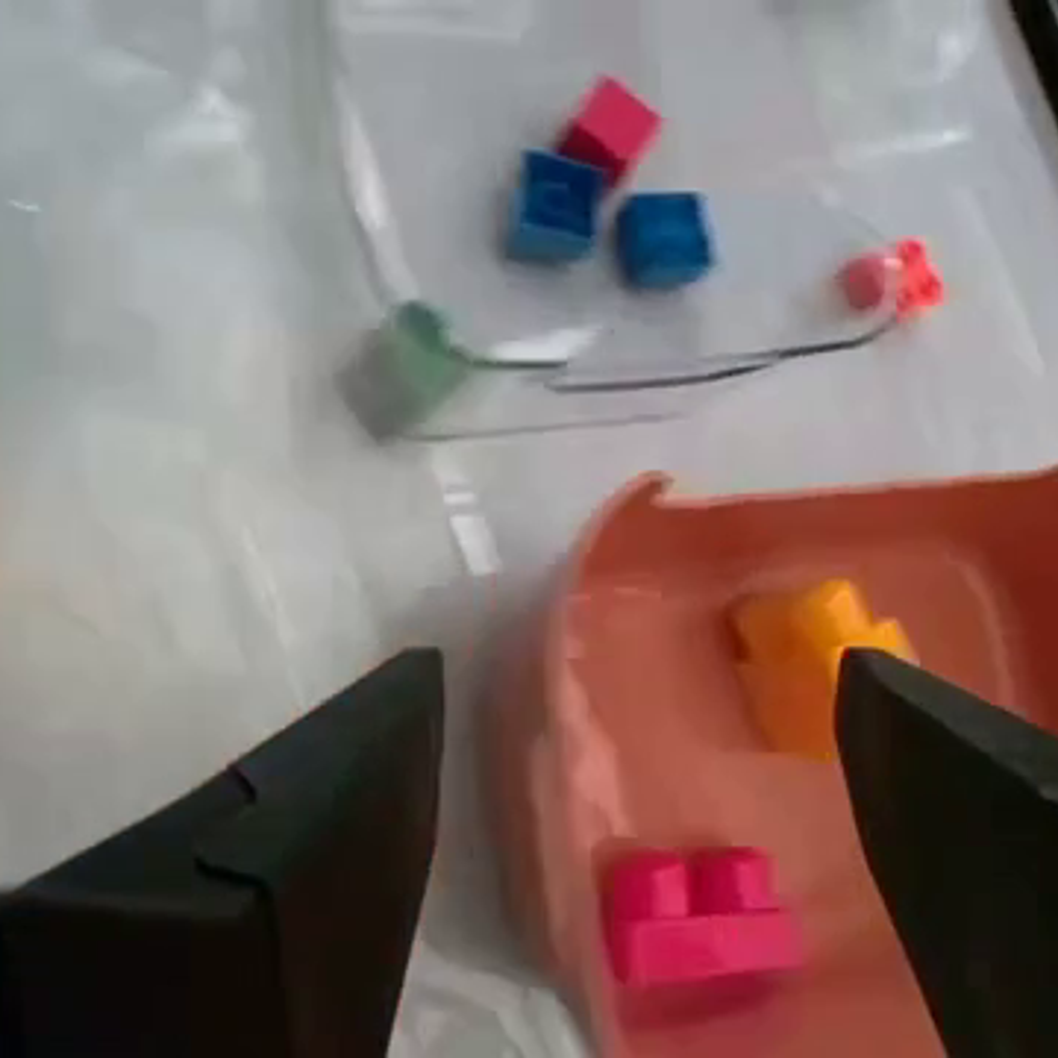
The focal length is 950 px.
check: width of the red block at (x=603, y=130) < 1 centimeter?
=> No.
Estimate the distance that separates the orange block at (x=818, y=653) and the pink block at (x=706, y=897). I need it in centimeters. A rough figure will do.
=> About 10 centimeters.
